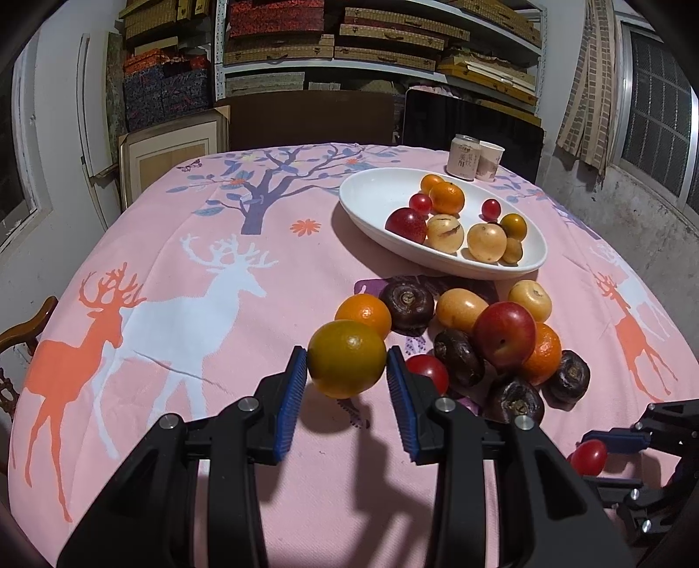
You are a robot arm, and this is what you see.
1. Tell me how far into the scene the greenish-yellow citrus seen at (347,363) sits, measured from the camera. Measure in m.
0.108
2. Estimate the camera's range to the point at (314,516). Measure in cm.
9.4
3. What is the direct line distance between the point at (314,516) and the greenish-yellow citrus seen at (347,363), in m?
0.082
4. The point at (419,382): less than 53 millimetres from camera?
No
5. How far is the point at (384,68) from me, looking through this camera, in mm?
1004
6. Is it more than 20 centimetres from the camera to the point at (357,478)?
No
